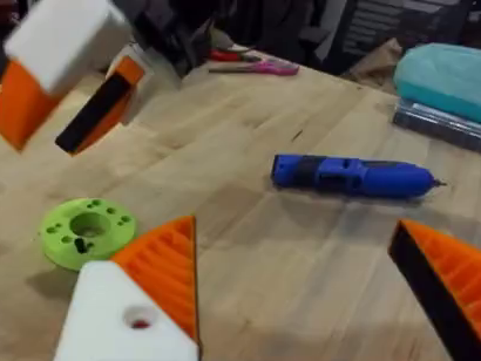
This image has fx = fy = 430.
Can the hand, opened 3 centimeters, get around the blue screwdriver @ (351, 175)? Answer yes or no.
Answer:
no
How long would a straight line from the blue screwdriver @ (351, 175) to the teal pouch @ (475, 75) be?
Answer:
It comes to 37.4 centimeters.
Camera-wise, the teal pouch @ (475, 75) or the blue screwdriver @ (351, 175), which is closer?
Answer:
I'd say the blue screwdriver.
